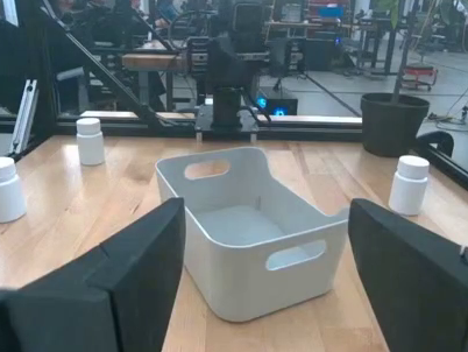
[request] Sweeping your eyes across from the left edge, would the white bottle at column 0, row 180 be seen before or after the midpoint?
(A) before (B) after
[reply] (A) before
[request] Which sideways error, left or right from the camera's view, does the gripper have when the white bottle at column 0, row 180 is the reference?
(A) right (B) left
[reply] (A) right
